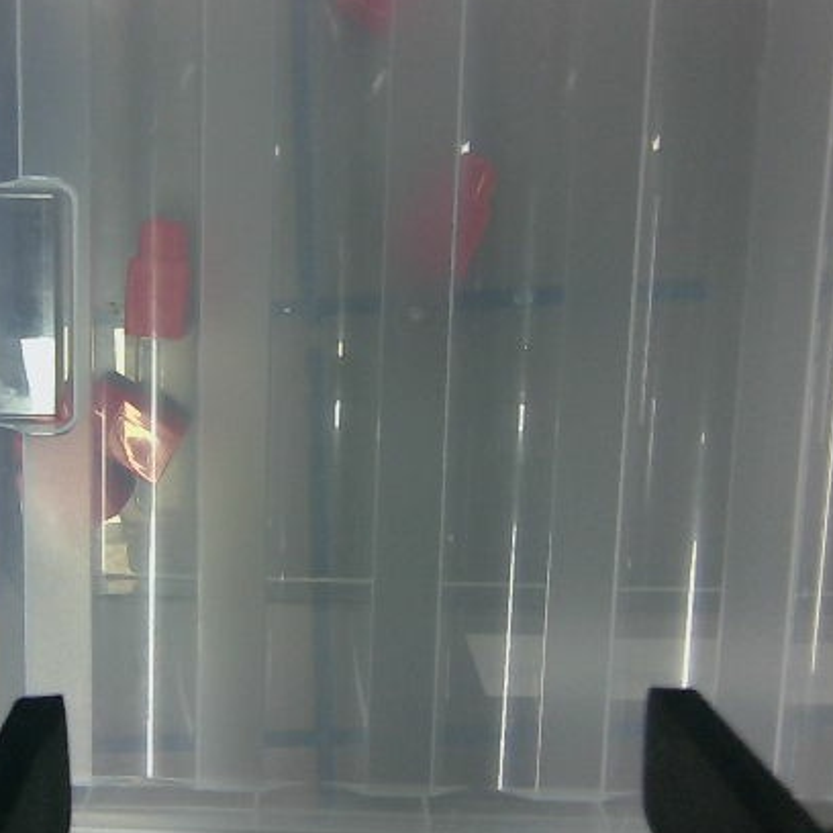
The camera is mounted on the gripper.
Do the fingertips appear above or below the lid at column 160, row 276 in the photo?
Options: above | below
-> below
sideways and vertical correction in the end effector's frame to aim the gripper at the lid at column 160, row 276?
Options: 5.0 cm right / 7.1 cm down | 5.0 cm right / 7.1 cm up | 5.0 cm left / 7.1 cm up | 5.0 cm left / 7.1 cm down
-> 5.0 cm left / 7.1 cm up
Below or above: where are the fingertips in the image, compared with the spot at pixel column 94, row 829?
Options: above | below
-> above
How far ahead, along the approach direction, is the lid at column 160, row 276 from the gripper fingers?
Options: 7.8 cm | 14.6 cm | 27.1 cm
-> 14.6 cm
